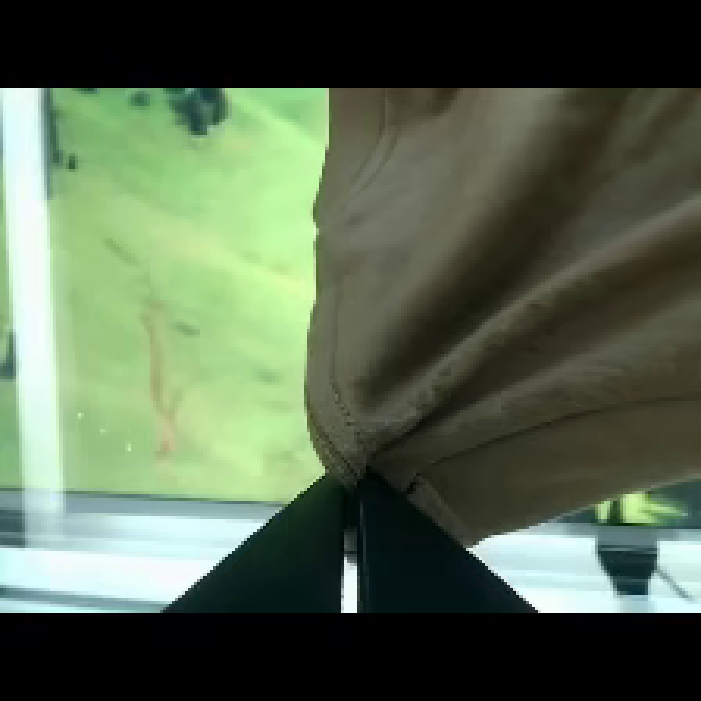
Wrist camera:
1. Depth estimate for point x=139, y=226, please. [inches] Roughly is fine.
11
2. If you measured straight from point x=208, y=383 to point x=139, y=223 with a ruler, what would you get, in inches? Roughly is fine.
3
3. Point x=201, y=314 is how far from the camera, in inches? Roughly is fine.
11
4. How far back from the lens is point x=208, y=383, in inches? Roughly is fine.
11
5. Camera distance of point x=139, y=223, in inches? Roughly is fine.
11
